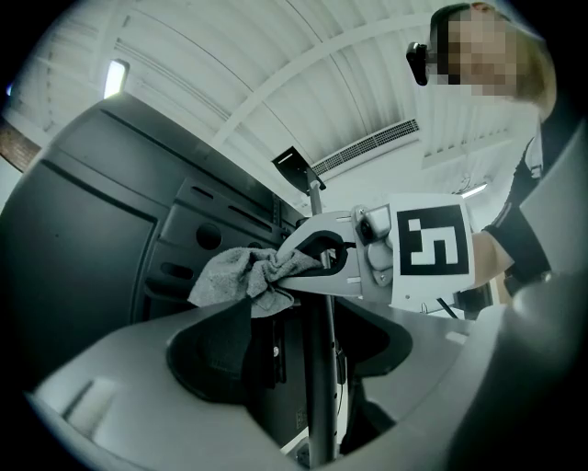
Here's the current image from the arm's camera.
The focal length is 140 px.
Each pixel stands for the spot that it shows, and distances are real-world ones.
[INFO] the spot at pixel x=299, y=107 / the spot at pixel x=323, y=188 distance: 43.9 inches
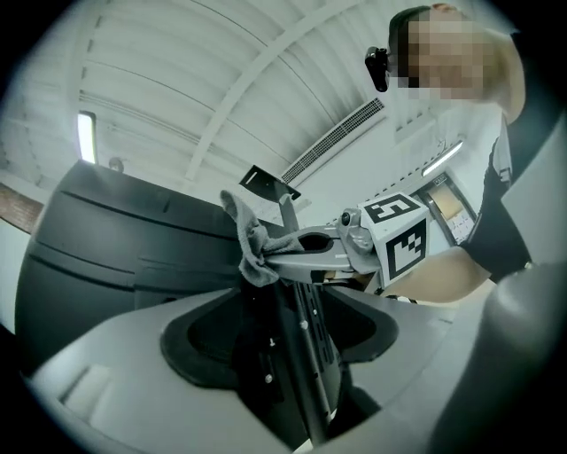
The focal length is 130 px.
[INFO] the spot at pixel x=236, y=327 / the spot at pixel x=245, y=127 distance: 62.0 inches
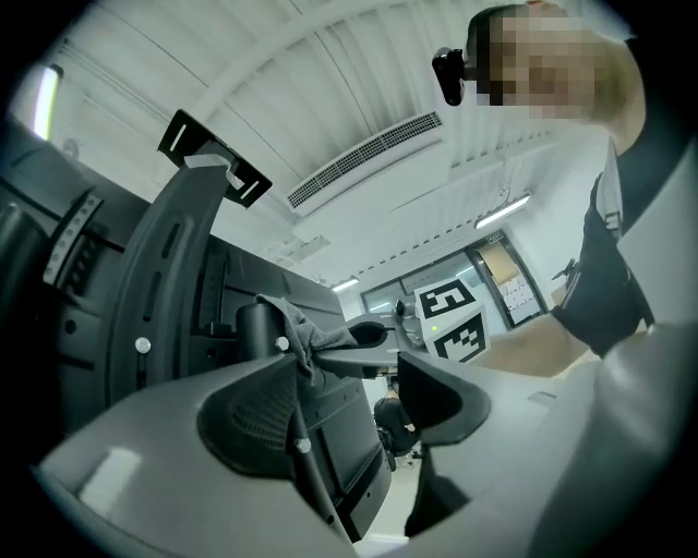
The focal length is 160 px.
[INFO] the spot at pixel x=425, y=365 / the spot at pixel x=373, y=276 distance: 145.8 inches
